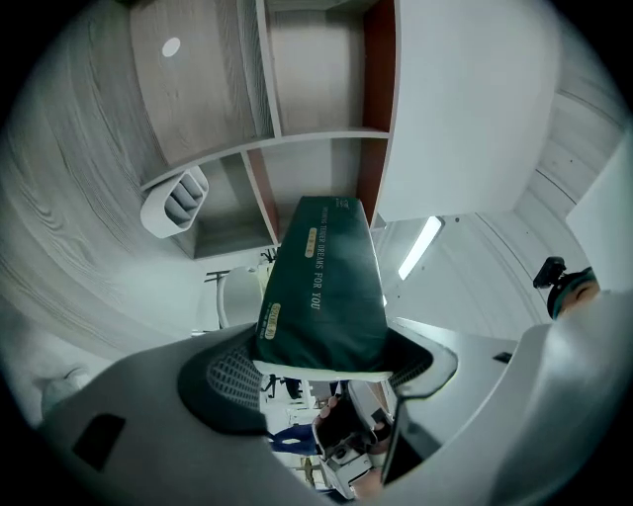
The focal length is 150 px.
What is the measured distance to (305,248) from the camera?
120 mm

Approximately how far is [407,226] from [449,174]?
2245 mm

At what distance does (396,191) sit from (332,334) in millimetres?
562

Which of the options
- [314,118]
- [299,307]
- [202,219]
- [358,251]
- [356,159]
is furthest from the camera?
[202,219]

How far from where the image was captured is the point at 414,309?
97.68 inches

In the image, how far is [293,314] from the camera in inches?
3.63

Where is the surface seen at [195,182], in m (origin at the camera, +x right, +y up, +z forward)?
(-0.324, 0.182, 0.308)

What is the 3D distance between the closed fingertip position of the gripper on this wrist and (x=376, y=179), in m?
0.344

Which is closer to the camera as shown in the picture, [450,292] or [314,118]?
[314,118]

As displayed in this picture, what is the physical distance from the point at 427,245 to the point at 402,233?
1.095 m

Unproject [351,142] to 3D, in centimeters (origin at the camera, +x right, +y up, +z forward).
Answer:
(9.1, 29.5, 34.9)

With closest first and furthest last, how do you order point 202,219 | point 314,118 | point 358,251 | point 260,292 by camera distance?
1. point 358,251
2. point 314,118
3. point 202,219
4. point 260,292

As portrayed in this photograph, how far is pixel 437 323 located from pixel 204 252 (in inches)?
118.66

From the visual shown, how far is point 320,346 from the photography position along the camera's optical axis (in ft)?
0.265

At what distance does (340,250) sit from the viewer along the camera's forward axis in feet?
0.391

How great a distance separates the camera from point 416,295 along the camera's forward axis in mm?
2412

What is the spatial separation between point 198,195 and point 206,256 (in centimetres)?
18.7

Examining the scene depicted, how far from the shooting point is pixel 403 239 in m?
2.615

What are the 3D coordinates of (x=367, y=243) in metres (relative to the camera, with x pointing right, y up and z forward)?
(0.041, 0.006, 0.121)

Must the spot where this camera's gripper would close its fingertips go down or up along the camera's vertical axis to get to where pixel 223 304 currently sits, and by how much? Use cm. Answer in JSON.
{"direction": "down", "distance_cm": 26.3}

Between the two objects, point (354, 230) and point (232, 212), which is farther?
point (232, 212)

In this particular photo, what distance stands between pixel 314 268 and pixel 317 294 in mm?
20

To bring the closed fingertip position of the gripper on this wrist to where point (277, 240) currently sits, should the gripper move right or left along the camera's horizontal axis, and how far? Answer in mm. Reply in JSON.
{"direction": "left", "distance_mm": 123}

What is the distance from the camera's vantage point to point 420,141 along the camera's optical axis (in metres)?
0.354

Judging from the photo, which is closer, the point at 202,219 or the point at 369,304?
the point at 369,304

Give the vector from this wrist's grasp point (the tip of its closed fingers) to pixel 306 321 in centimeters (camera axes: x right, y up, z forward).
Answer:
(-1.6, 0.8, -2.0)

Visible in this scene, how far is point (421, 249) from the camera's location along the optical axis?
1.685m
